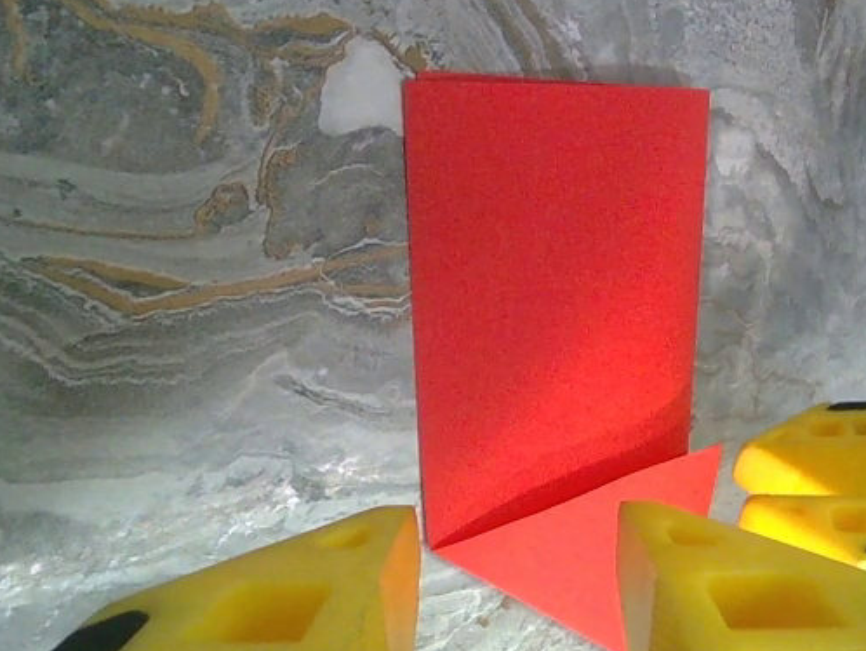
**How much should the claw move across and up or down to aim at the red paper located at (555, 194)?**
0.4 in right, then 0.8 in up

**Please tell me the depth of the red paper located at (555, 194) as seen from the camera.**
6.4 in

